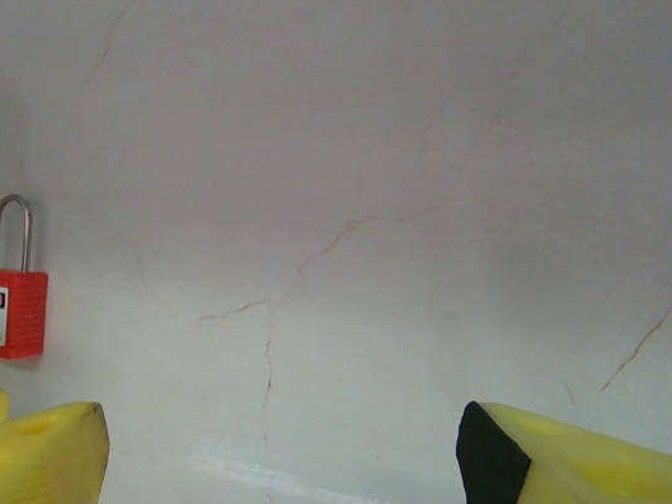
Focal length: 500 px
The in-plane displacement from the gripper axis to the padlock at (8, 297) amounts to 14 cm to the left and 6 cm down.
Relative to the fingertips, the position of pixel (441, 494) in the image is lower.
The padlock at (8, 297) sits 21 cm from the gripper's fingertips.
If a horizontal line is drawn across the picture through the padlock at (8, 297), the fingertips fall below it.
